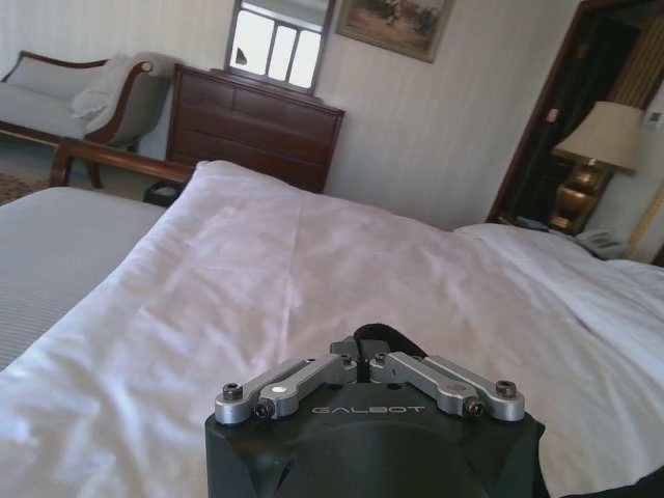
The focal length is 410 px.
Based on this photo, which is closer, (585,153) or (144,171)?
(144,171)

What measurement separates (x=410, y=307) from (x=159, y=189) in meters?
2.48

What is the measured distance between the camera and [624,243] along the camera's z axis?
213.6 cm

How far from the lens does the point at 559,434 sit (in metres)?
0.59

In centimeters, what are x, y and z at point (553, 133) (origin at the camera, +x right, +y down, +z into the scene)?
(170.4, -92.7, 315.2)

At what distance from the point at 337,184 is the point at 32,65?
7.594ft

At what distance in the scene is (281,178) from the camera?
2.89m

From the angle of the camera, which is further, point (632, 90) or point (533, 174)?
point (533, 174)

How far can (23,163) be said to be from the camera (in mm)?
2578

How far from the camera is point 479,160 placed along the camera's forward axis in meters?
3.41

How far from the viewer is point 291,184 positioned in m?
2.92

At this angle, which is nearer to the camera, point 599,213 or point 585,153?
point 585,153

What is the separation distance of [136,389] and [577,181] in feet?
8.00

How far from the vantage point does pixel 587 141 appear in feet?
6.92

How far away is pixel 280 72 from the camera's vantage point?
3.03 meters

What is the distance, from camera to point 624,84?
2376 mm

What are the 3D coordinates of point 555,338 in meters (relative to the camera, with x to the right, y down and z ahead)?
(0.472, 0.183, 0.865)

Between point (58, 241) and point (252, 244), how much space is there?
0.52 metres

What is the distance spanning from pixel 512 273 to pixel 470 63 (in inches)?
97.39

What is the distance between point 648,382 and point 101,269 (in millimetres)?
1198

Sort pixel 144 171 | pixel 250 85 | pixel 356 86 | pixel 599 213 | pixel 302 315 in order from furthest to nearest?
1. pixel 356 86
2. pixel 250 85
3. pixel 599 213
4. pixel 144 171
5. pixel 302 315

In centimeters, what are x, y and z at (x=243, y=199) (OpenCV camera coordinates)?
(-25.3, -14.9, 114.3)

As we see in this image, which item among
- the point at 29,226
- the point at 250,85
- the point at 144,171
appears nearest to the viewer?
the point at 29,226
